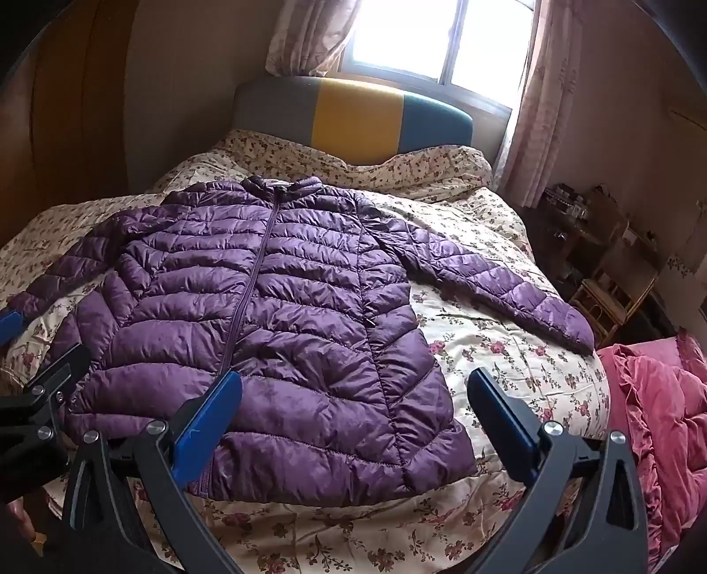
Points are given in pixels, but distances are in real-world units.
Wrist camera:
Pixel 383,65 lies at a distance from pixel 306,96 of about 54 cm.
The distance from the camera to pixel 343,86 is 94 cm.
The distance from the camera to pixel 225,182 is 55 cm.
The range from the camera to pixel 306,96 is 95 cm.
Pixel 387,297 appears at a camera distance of 36 cm.
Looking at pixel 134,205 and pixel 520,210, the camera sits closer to pixel 134,205.
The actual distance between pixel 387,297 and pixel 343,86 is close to 110 cm.
